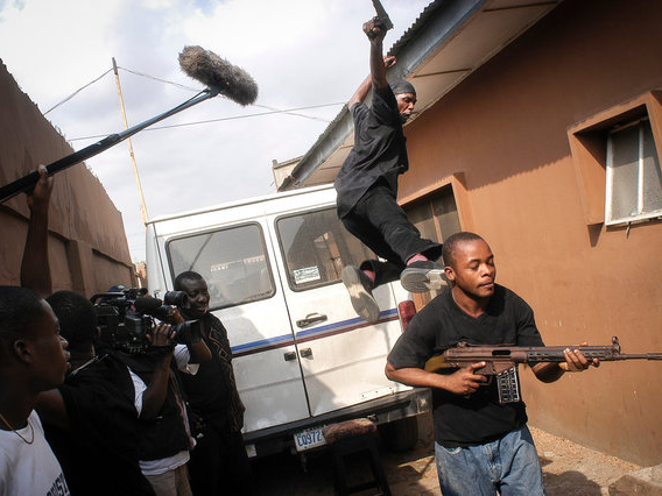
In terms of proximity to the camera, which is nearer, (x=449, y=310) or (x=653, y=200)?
(x=449, y=310)

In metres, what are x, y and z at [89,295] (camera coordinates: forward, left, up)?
(7.08, 3.08, -0.60)

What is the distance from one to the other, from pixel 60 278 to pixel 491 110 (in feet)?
15.1

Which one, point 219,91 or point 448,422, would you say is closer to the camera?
point 448,422

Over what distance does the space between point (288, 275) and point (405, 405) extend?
140cm

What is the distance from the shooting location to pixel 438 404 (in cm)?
245

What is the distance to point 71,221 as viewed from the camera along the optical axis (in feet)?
22.2

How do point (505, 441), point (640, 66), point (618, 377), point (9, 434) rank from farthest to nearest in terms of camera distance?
point (618, 377)
point (640, 66)
point (505, 441)
point (9, 434)

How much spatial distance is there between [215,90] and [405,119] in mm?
1200

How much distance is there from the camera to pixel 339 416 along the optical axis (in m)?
4.29

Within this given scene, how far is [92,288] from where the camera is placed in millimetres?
7489

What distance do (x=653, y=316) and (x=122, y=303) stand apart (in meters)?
3.31

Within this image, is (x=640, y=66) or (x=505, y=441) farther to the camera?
(x=640, y=66)

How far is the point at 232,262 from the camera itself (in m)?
4.47

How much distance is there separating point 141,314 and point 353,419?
2.32m

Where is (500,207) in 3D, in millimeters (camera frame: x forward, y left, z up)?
(5216, -1615, 382)

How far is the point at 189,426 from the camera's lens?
3186mm

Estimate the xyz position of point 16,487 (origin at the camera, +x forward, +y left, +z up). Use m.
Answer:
(1.43, 0.81, -0.62)

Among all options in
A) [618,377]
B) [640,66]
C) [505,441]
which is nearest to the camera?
[505,441]

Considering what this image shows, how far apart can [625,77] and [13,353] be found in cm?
369

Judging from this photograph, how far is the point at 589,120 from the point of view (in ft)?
12.7

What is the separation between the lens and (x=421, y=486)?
436cm

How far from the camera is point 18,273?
4072 mm
